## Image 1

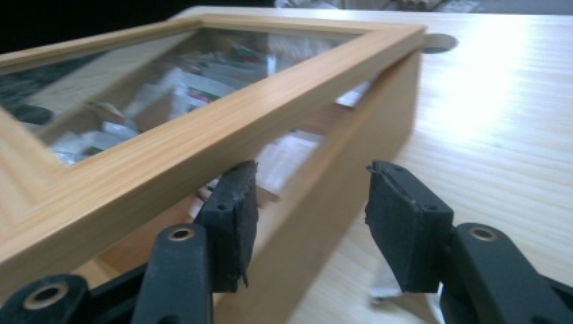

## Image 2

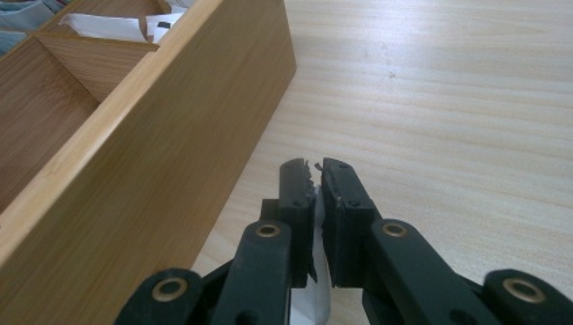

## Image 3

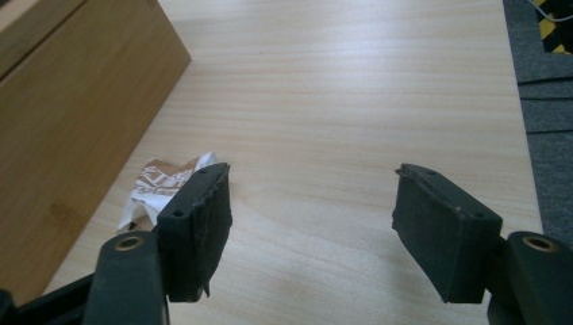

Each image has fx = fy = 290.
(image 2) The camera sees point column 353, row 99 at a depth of 173 millimeters.
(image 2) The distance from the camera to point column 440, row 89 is 164 millimeters.
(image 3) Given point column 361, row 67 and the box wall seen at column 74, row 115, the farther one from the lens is point column 361, row 67.
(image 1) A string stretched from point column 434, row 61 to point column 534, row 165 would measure 154 millimeters.
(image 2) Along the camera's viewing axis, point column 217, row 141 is 130 millimeters out.
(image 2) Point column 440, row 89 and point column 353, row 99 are 48 millimeters apart.
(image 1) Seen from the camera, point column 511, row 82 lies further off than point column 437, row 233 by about 193 millimeters.
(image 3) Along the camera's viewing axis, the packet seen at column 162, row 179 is 156 millimeters out.
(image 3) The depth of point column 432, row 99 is 161 millimeters.
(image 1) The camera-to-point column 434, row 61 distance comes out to 308 millimeters.
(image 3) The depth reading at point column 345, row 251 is 128 millimeters.
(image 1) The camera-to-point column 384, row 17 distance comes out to 411 millimeters.
